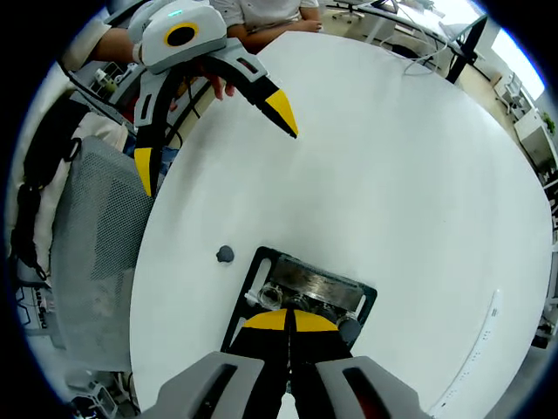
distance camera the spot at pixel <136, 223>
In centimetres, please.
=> ~23.2 cm.
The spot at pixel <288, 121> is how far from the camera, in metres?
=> ~0.155 m.
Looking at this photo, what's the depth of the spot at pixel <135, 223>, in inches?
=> ~9.1 in.
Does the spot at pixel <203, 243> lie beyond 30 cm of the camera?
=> No.
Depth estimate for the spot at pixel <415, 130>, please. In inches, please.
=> ~8.0 in.
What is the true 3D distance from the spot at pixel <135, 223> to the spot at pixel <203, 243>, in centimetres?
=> ~15.4 cm.
